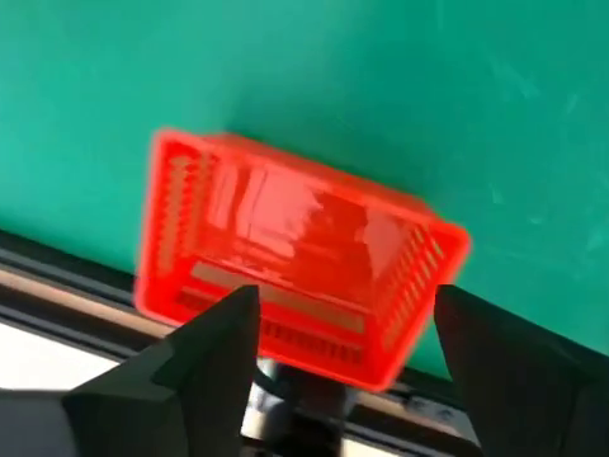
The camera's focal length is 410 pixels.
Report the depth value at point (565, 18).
~19.0 centimeters
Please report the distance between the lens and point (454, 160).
~22.8 centimeters
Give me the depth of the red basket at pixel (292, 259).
~26.5 centimeters
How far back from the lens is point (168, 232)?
~21.9 centimeters
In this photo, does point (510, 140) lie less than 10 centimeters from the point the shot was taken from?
no
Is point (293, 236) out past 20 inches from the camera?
no
